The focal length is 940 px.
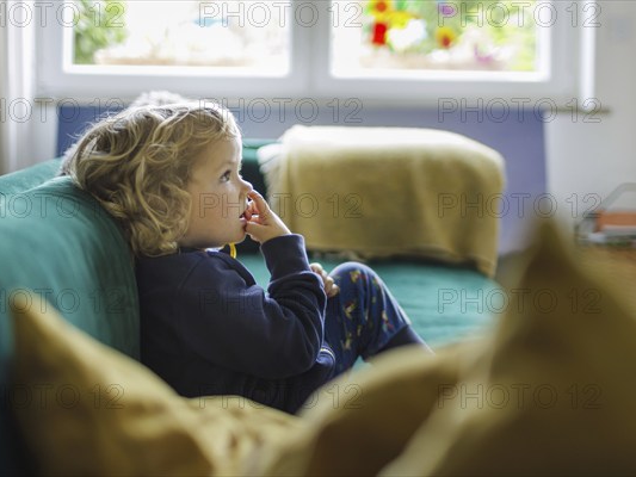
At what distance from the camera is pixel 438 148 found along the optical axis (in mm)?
2850

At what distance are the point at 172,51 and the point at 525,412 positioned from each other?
3.33 m

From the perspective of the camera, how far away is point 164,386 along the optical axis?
0.79 m

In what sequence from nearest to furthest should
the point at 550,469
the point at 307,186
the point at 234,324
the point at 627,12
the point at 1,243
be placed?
the point at 550,469 → the point at 1,243 → the point at 234,324 → the point at 307,186 → the point at 627,12

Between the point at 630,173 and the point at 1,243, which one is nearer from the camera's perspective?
the point at 1,243

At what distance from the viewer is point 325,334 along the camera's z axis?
1.57 metres

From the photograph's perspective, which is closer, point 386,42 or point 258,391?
point 258,391

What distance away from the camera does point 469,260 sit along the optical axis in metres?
2.81

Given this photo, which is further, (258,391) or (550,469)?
(258,391)

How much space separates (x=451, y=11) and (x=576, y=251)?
10.8 ft

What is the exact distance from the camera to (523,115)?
11.7 ft

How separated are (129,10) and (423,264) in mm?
1680

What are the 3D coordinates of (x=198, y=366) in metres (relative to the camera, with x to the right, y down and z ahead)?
(-0.16, 0.17, 1.28)

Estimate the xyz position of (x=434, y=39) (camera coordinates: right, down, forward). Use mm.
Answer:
(456, -776, 3675)

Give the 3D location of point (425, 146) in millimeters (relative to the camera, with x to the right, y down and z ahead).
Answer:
(326, -280, 2854)

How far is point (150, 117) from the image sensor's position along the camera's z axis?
1421mm

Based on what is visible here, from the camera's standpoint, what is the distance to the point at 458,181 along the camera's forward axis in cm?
281

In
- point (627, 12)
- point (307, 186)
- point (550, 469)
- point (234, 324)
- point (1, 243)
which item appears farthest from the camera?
point (627, 12)

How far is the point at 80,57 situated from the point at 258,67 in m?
0.69

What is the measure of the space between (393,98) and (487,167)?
0.87 m

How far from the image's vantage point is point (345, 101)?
3610mm

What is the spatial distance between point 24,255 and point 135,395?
378mm

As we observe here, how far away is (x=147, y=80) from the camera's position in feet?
11.7
